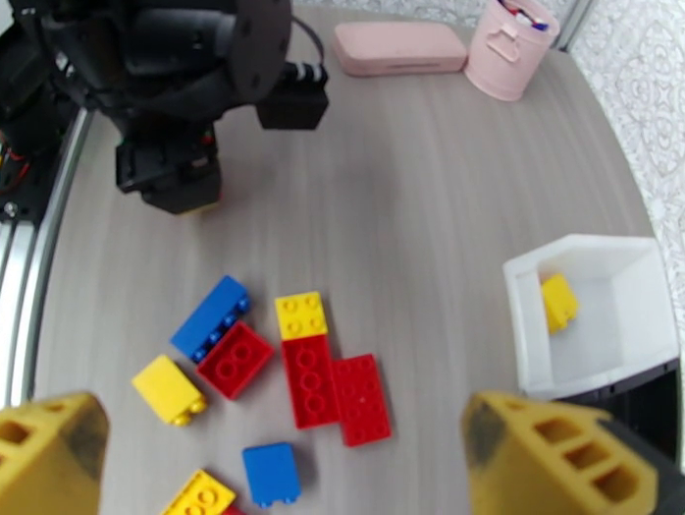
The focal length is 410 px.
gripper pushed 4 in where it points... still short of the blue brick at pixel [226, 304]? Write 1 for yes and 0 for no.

1

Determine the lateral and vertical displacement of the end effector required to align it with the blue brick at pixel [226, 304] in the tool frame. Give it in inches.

1.8 in left and 3.7 in down.

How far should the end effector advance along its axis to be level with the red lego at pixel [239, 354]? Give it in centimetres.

~14.4 cm.

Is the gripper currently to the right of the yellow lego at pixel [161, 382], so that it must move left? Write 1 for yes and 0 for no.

1

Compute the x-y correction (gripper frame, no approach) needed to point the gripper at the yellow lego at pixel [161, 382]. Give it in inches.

3.4 in left and 4.9 in down.

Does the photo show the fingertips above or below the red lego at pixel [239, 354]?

Below.

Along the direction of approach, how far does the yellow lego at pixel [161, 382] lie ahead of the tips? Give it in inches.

~4.4 in.

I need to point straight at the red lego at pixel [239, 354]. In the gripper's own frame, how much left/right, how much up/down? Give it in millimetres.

37 mm left and 124 mm down.

